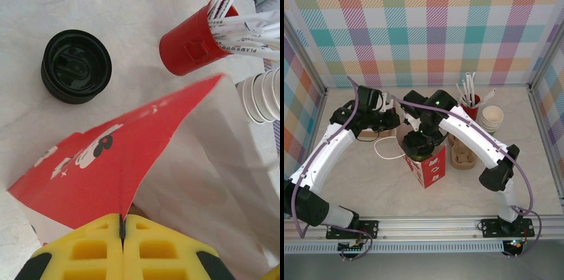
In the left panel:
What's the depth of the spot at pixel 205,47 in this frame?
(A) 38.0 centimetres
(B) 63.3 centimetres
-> A
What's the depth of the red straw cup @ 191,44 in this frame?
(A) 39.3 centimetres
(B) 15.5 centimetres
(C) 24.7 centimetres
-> A
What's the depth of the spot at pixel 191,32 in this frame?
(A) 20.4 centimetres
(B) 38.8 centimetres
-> B
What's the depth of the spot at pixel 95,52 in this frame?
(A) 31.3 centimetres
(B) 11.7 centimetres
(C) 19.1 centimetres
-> A
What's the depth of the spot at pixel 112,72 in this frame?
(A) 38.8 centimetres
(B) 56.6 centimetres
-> A
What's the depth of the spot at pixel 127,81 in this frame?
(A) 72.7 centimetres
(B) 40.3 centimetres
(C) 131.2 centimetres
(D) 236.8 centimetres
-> B
